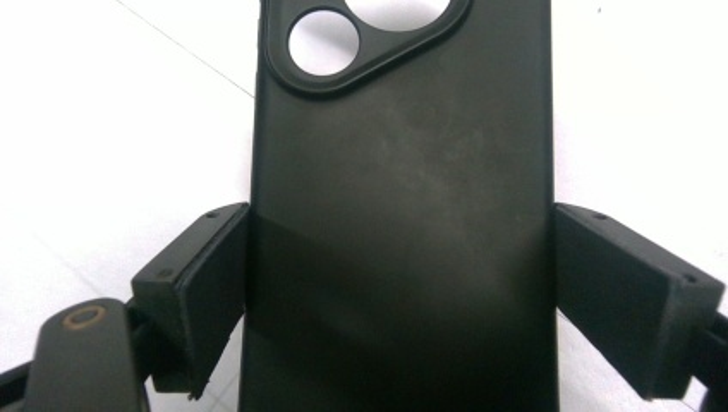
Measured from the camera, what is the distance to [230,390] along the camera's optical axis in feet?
0.413

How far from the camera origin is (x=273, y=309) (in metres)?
0.080

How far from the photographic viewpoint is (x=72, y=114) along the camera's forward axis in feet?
0.485

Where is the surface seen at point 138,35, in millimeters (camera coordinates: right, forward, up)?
(-92, 152, 70)

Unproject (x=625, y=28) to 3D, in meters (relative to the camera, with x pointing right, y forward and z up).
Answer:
(0.099, 0.140, 0.067)

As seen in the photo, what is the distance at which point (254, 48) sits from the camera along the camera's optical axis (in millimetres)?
148

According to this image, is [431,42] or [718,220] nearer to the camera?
[431,42]

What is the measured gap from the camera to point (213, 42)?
0.490ft

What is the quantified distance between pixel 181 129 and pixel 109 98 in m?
0.034

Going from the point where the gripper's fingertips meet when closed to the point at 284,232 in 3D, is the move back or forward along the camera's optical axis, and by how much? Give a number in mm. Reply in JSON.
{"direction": "back", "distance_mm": 31}

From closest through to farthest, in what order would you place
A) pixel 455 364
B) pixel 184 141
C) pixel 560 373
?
pixel 455 364 → pixel 560 373 → pixel 184 141

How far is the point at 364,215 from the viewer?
7.9 cm

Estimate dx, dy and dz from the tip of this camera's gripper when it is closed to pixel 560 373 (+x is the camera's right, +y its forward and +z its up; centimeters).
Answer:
(5.5, 0.8, -4.8)

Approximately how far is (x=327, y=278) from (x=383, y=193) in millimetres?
22

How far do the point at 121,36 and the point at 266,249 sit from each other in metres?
0.133

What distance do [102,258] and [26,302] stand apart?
0.031 metres

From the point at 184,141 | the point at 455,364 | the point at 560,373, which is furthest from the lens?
the point at 184,141

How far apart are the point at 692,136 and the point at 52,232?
237mm

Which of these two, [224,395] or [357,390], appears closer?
[357,390]

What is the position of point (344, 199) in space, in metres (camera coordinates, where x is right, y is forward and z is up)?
(-0.004, 0.080, 0.001)

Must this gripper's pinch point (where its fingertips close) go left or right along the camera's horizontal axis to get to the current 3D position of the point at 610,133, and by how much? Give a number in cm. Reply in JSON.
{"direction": "right", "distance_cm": 8.0}

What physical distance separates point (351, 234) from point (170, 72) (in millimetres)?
117

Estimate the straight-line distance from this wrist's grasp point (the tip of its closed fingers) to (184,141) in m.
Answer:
0.089

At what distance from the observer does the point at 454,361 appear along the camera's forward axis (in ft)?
0.253

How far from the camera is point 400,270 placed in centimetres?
7.8

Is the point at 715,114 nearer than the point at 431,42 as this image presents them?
No

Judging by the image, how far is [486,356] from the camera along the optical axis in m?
0.077
